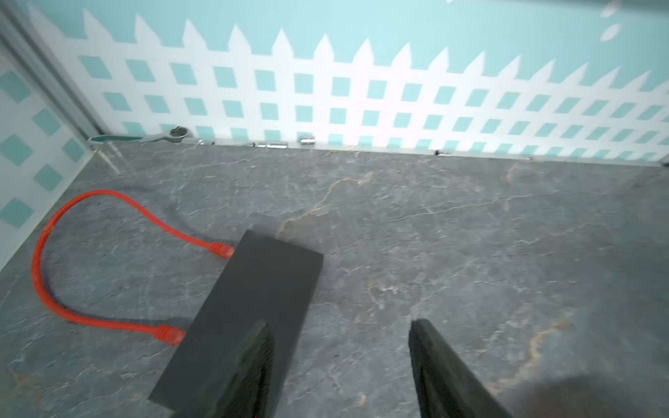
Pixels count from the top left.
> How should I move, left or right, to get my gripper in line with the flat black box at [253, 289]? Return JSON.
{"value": "left"}
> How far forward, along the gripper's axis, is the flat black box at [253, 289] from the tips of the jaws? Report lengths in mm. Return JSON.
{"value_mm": 120}
